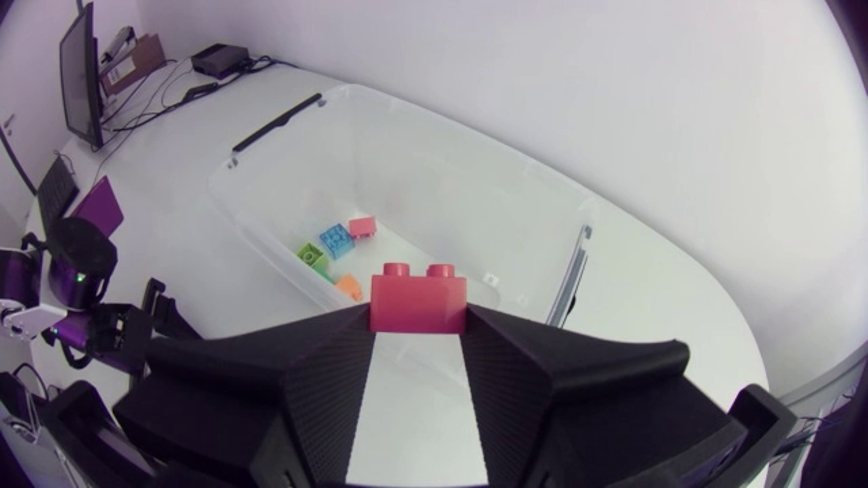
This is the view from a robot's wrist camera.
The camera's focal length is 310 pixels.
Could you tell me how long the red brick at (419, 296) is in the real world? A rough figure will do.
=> 3 centimetres
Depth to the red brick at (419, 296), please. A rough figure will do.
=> 10 centimetres
